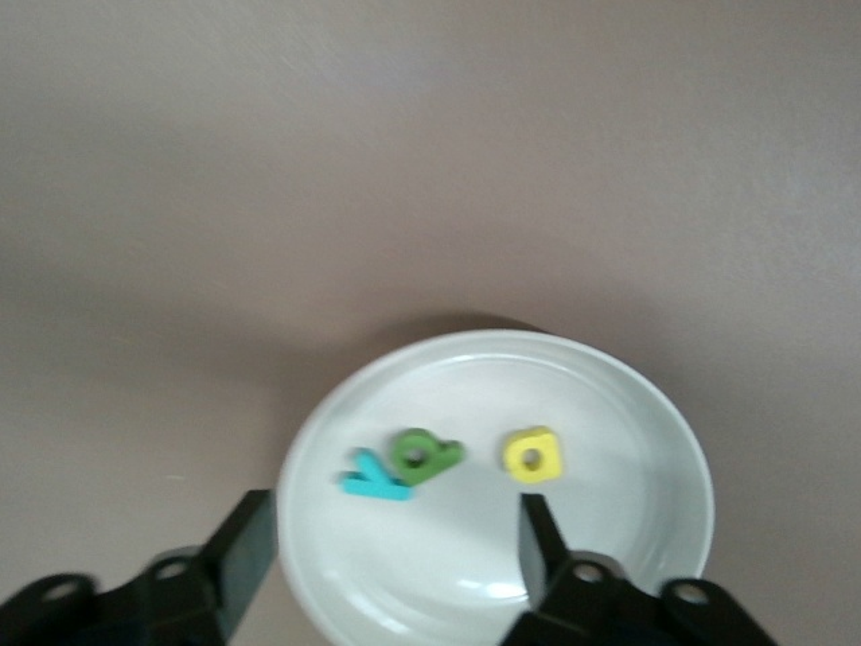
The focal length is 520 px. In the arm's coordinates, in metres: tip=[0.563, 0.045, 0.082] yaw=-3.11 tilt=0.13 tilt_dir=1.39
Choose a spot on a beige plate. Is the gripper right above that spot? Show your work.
Beige plate: at (634, 512)
Where the gripper would land: (413, 411)
Error right in the image ≈ 0.106 m
Error up in the image ≈ -0.052 m
Image right, in the arm's axes = (cos(yaw), sin(yaw)) = (cos(-3.11), sin(-3.11)) = (-1.000, -0.032)
Image up, in the arm's axes = (-sin(yaw), cos(yaw)) = (0.032, -1.000)
Move = error right × image right + error up × image up = 0.106 × (-1.000, -0.032) + (-0.052) × (0.032, -1.000) = (-0.108, 0.049) m
Goal = tip + move = (0.563, 0.045) + (-0.108, 0.049) = (0.455, 0.094) m
Length of the move = √((-0.108)² + 0.049²) = 0.119 m
Lined up (within 0.02 m)? 0.119 ≥ 0.02, so no
